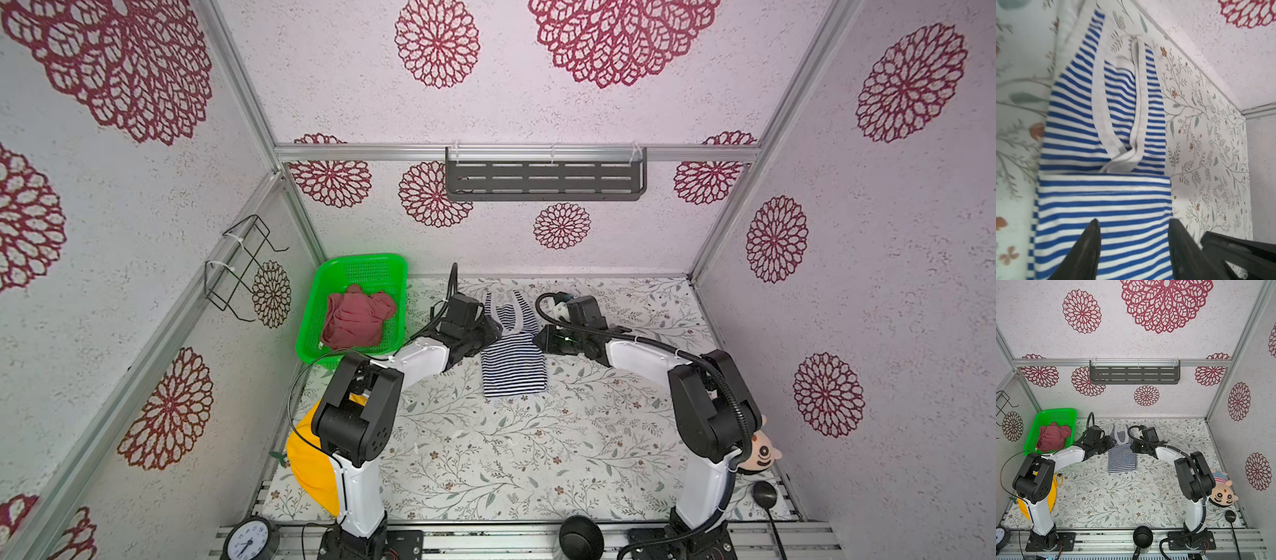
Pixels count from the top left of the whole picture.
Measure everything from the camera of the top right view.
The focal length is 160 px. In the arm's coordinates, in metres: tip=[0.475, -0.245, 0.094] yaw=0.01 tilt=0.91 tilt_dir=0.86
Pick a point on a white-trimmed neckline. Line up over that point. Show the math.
White-trimmed neckline: pixel (1120, 155)
Going straight down, the gripper lands at: (1080, 204)
Gap right in the picture ≈ 0.048 m
Gap up in the picture ≈ 0.049 m
Picture right, in the arm's axes = (cos(yaw), sin(yaw)) = (cos(0.01), sin(0.01)) = (1.000, 0.010)
Picture up, in the arm's axes = (-sin(yaw), cos(yaw)) = (-0.010, 1.000)
Move = gap right × picture right + gap up × picture up = 0.048 × (1.000, 0.010) + 0.049 × (-0.010, 1.000) = (0.048, 0.049) m
Goal = tip + move = (0.475, -0.245) + (0.048, 0.049) = (0.523, -0.196) m
Distance to move = √(0.048² + 0.049²) = 0.069 m
Already lined up (within 0.02 m)? 0.069 ≥ 0.02, so no
